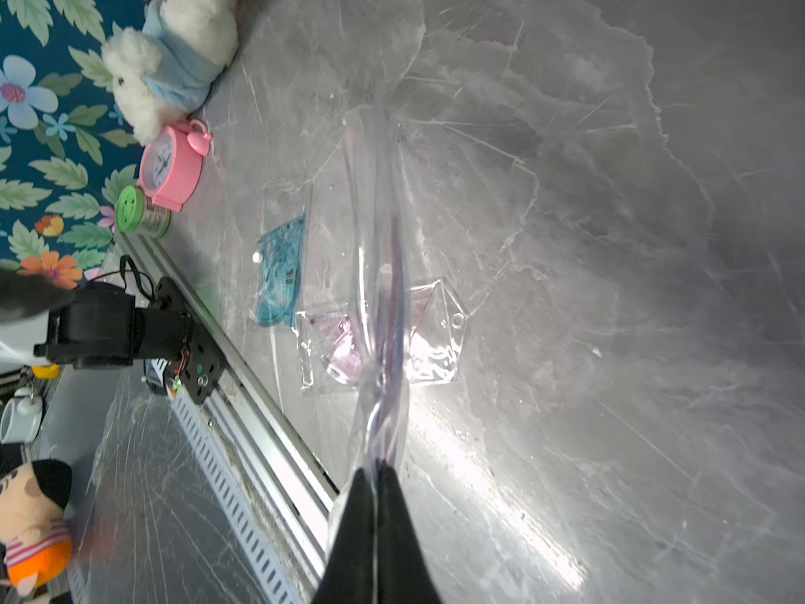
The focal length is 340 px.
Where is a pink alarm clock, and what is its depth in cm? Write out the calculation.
Position in the image: (170, 168)
Edges: (157, 205), (186, 123)
Size in the image = √((186 − 157)² + (205 − 123)²) = 87 px
Real size ≈ 13.2 cm
Depth = focal length × real size ÷ size in the image = 340 × 13.2 ÷ 87 = 51.6 cm
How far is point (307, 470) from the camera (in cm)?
34.7
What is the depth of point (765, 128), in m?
0.202
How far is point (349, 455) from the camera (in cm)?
32.2
